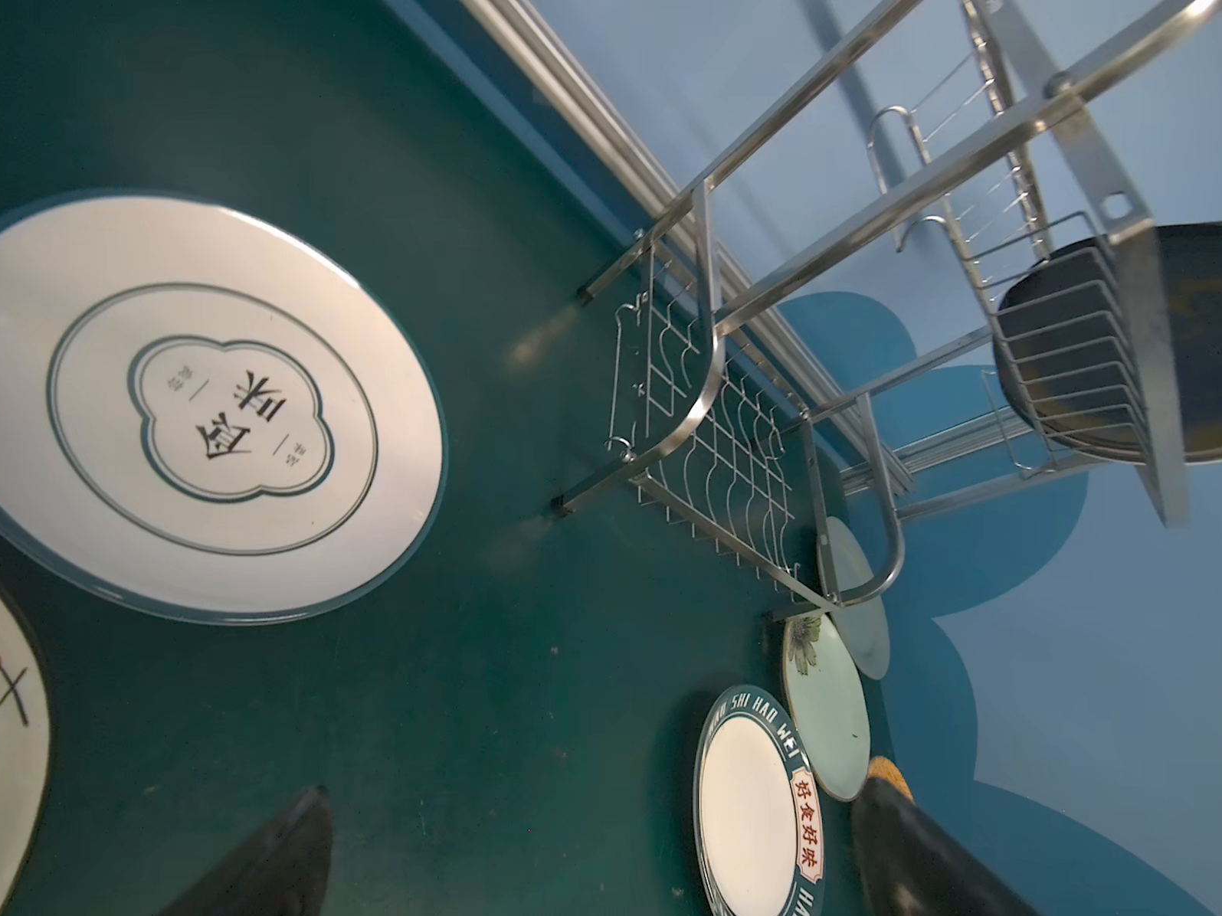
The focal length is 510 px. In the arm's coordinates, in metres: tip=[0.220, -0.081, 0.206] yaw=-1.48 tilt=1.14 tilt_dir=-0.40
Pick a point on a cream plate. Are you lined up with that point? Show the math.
Cream plate: pixel (184, 416)
Going straight down, the gripper lands at: (271, 782)
Gap right in the picture ≈ -0.072 m
Gap up in the picture ≈ 0.138 m
Picture right, in the arm's axes = (cos(yaw), sin(yaw)) = (cos(-1.48), sin(-1.48)) = (0.091, -0.996)
Picture up, in the arm's axes = (-sin(yaw), cos(yaw)) = (0.996, 0.091)
Move = gap right × picture right + gap up × picture up = -0.072 × (0.091, -0.996) + 0.138 × (0.996, 0.091) = (0.131, 0.084) m
New position = tip + move = (0.220, -0.081) + (0.131, 0.084) = (0.351, 0.003) m
Length of the move = √(0.131² + 0.084²) = 0.156 m
Lined up (within 0.02 m)? 0.156 ≥ 0.02, so no
